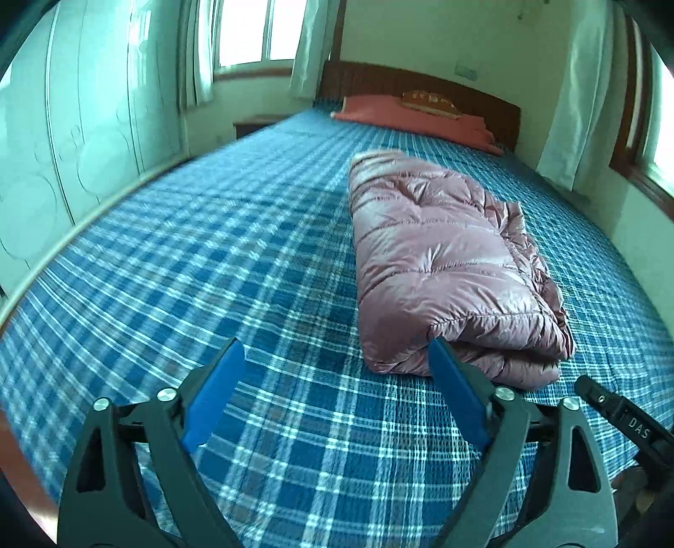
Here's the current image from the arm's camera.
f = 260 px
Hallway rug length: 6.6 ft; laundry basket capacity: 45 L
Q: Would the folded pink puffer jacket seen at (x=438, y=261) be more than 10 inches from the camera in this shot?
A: no
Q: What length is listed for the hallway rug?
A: The hallway rug is listed as 6.6 ft long.
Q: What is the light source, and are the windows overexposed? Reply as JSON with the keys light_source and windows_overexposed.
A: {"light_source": "daylight from windows", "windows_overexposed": true}
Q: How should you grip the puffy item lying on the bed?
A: Pinch a thick fold gently, then lift slowly.
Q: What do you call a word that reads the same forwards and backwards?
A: A palindrome
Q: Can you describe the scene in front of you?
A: You are facing a large bed in a bedroom, with a puffy, folded pinkish item lying on its blue plaid cover. Red and orange pillows rest near a dark wooden headboard at the far end. There are windows with pale curtains, and glossy pale cabinet doors stand on the left.
